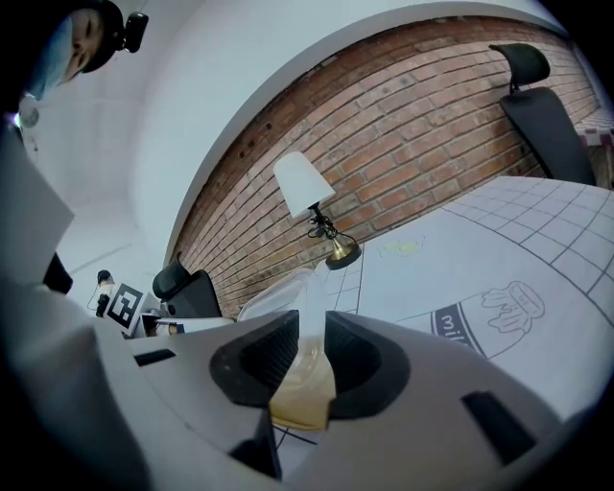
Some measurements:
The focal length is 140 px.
Compute the depth of pixel <313, 158> in camera coordinates.
=> 51.4 centimeters
Could you estimate how much farther pixel <187, 219> is from the camera than pixel <411, 286>?
=> 75.7 centimeters
Estimate the camera's range to pixel <393, 203>.
=> 47.1 centimeters
How much further from the camera does pixel <291, 239> appear to be than pixel <336, 308>?
=> 39.5 centimeters
If you measured straight from pixel <291, 239> to pixel <187, 219> with a ruler, what would you get?
=> 98.5 centimeters
